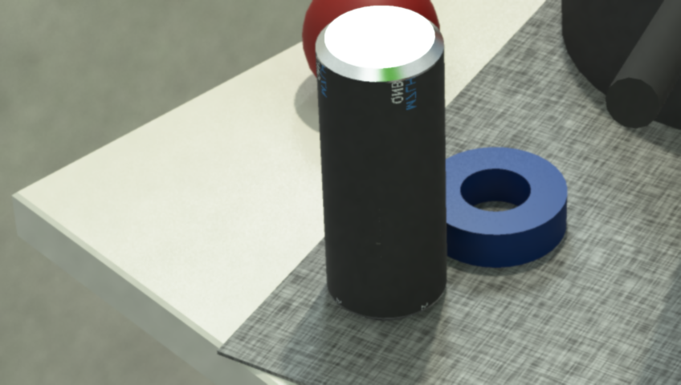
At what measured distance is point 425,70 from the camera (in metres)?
1.045

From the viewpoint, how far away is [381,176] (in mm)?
1069

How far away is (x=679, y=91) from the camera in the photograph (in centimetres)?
121.2

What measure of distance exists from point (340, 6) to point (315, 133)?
65 mm

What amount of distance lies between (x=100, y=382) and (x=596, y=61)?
394 millimetres

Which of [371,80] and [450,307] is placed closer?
[371,80]

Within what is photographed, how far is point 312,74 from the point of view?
127.6 cm

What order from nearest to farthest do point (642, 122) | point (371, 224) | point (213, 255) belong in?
point (642, 122) < point (371, 224) < point (213, 255)

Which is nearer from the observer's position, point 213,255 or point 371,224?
point 371,224

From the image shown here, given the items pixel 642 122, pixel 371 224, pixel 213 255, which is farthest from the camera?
pixel 213 255

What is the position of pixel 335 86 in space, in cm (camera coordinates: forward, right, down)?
(105.0, -0.2, -4.3)

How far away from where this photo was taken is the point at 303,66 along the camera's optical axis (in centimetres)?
128.2

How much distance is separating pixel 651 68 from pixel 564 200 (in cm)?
14.7

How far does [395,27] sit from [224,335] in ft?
0.526

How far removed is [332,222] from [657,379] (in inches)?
6.01

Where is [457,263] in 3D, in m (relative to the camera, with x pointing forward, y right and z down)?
(1.152, 0.052, 0.032)

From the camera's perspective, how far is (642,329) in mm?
1112

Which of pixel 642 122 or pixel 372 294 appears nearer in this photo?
pixel 642 122

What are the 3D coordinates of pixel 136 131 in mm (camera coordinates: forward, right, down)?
(1243, -98, -29)

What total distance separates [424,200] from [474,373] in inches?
3.02

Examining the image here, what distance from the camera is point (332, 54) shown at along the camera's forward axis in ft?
3.444

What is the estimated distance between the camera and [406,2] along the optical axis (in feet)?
3.990

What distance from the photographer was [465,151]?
1.186 meters
